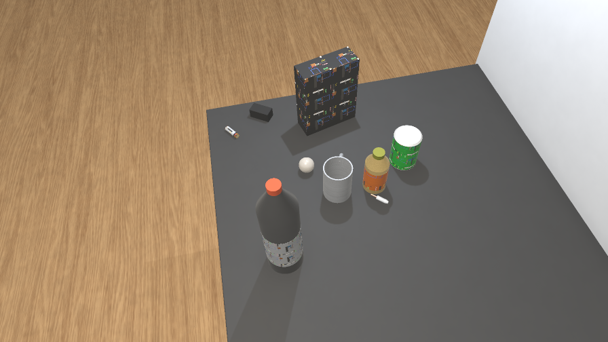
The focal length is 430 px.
<question>How far does the camera sit from the ball at pixel (306, 165)? Answer in a sentence.</question>
<answer>The distance between the lens and the ball at pixel (306, 165) is 117.9 centimetres.</answer>
<question>For this image, is the can at pixel (405, 147) less than 70 centimetres away from the camera? Reply YES or NO.</question>
<answer>NO.</answer>
<question>Does the box at pixel (326, 89) fall at a range of less than 190 centimetres from the camera? Reply YES or NO.</question>
<answer>YES.</answer>
<question>What depth would a depth sensor at the camera report for point (366, 76)? Answer in a sentence.</question>
<answer>In camera coordinates, point (366, 76) has a depth of 281.7 centimetres.</answer>
<question>Where along the depth axis is point (304, 79), counting from the camera? Answer in a sentence.</question>
<answer>Looking through the camera, point (304, 79) is about 111.4 centimetres away.</answer>
